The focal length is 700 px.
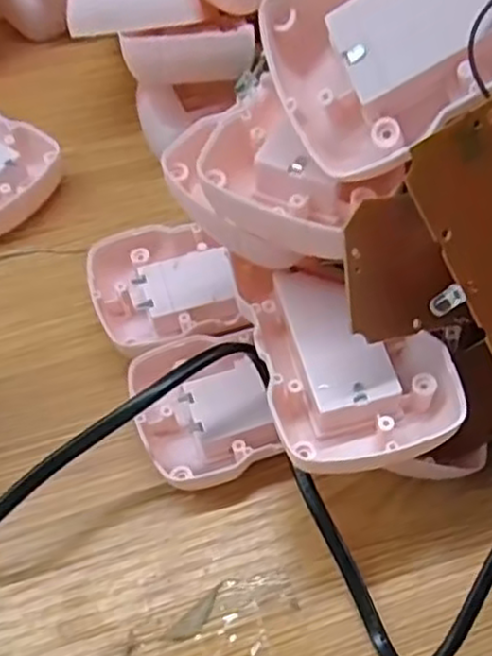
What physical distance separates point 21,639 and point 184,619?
5.1cm

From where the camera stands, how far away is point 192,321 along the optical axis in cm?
26.8

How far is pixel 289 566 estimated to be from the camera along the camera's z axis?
22.5cm

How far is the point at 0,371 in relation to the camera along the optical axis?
0.926ft

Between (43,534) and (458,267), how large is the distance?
16.1cm

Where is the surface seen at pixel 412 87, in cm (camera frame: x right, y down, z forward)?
(4.5, -6.3, 19.5)

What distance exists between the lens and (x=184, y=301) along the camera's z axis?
0.897ft

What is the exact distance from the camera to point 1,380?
279 millimetres

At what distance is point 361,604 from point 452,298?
0.102 m

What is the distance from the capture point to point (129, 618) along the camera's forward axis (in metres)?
0.219

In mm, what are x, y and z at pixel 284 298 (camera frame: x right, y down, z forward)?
(13, -8, 224)

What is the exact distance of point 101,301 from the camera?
28.2cm

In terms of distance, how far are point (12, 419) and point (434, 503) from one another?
15.5 cm

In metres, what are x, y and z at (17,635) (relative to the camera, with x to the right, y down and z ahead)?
(-0.071, 0.097, 0.220)

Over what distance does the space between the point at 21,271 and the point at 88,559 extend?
0.129 m

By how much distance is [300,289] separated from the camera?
22.5cm

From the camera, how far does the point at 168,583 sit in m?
0.225
